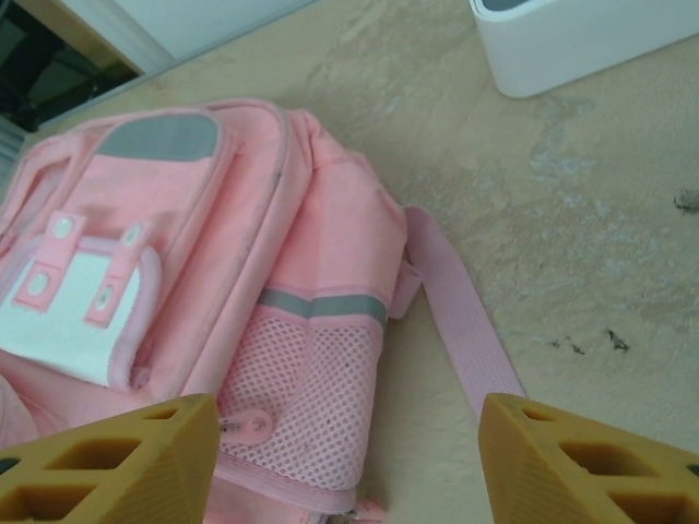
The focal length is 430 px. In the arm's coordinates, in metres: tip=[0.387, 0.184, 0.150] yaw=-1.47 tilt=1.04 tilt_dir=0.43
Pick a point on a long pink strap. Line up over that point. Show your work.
Long pink strap: pixel (453, 311)
Spot straight below the gripper: (492, 457)
Gap right in the image ≈ -0.009 m
Gap up in the image ≈ 0.070 m
Image right, in the arm's axes = (cos(yaw), sin(yaw)) = (cos(-1.47), sin(-1.47)) = (0.101, -0.995)
Image up, in the arm's axes = (-sin(yaw), cos(yaw)) = (0.995, 0.101)
Move = gap right * image right + gap up * image up = -0.009 * (0.101, -0.995) + 0.070 * (0.995, 0.101) = (0.069, 0.016) m
Goal = tip + move = (0.387, 0.184) + (0.069, 0.016) = (0.456, 0.200) m
Length of the move = sqrt(0.069^2 + 0.016^2) = 0.071 m
Lined up before the move (within 0.02 m)? 0.071 >= 0.02, so no
